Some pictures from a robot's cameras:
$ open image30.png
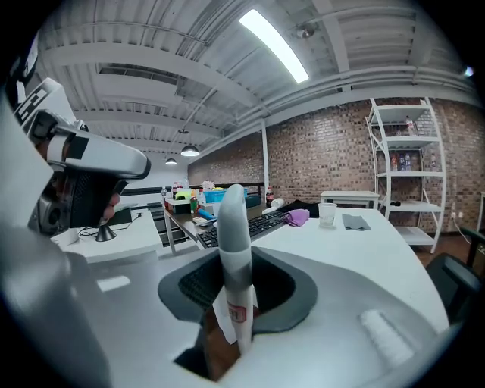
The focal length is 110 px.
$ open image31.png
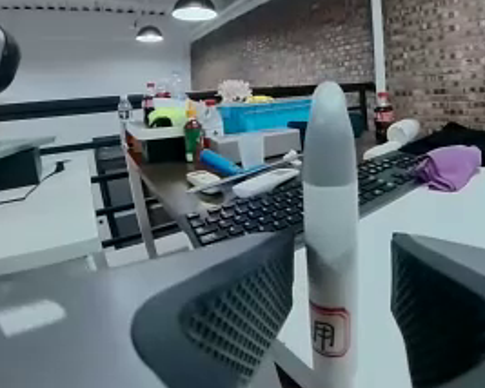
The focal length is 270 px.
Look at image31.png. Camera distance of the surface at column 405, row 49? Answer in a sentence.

That's 1.85 m.

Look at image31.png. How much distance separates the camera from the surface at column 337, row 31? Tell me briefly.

2.46 m.

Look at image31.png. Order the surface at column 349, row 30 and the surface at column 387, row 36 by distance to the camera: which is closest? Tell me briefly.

Looks like the surface at column 387, row 36.

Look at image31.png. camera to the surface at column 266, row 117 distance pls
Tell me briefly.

Estimated at 0.90 m.

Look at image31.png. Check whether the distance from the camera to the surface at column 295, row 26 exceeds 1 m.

yes

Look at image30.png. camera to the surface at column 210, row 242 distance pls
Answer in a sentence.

The depth is 0.31 m.

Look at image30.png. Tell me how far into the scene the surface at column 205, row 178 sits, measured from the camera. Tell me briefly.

4.80 m.

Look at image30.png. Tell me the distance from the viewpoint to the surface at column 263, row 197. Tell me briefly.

Close to 2.71 m.

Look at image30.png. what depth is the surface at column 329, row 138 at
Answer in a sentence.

Its depth is about 1.67 m.

